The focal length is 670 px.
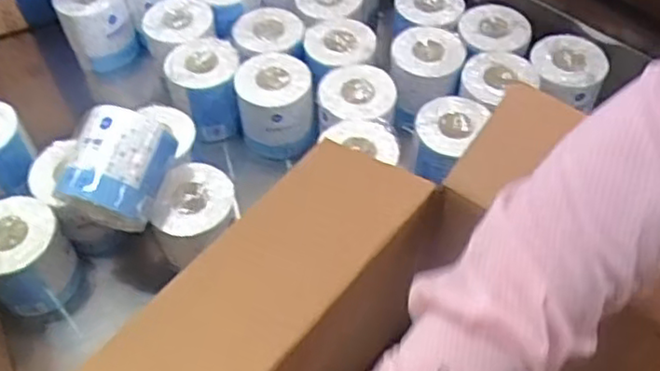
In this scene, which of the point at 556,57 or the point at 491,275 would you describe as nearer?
the point at 491,275

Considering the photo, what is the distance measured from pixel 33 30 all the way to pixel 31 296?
558 millimetres

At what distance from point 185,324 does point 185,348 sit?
16mm

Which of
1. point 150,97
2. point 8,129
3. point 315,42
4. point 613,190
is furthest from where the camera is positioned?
point 150,97

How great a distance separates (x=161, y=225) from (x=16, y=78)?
60.4 cm

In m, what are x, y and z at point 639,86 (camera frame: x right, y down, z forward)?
(0.165, -0.053, 0.359)

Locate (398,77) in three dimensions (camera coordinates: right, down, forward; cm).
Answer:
(9.6, -15.2, 94.6)

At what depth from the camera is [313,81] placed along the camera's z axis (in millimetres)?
903

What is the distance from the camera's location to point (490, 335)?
1.057 feet

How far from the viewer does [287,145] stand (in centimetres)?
92.8

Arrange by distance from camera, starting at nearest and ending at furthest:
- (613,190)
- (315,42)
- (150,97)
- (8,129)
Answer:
1. (613,190)
2. (8,129)
3. (315,42)
4. (150,97)

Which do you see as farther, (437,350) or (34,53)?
(34,53)

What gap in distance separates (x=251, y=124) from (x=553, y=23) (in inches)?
19.03

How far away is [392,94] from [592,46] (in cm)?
32.9

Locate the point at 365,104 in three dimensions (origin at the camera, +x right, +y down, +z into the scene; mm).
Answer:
(47, -105, 874)

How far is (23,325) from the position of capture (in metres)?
0.816

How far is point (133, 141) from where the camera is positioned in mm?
704

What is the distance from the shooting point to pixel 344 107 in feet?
2.870

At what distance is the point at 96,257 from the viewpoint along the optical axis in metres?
0.868

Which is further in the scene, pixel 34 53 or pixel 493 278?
pixel 34 53

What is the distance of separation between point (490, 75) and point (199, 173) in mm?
425

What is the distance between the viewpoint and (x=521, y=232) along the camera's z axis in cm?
34.0

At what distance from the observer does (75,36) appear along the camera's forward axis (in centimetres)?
101.9
